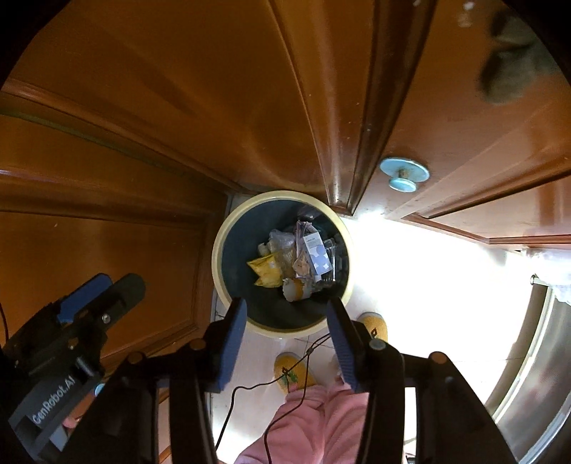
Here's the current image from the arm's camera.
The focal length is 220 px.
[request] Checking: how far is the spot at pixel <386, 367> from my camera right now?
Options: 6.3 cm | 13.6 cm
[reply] 6.3 cm
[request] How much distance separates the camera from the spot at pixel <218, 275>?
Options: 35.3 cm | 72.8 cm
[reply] 35.3 cm
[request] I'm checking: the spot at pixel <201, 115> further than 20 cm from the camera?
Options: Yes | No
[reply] No
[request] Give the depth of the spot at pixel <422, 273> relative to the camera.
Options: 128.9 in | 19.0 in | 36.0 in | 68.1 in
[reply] 19.0 in
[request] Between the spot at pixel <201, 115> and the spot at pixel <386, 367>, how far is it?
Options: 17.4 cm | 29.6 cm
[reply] 17.4 cm
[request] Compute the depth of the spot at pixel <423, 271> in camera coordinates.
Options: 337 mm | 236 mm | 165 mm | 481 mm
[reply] 481 mm
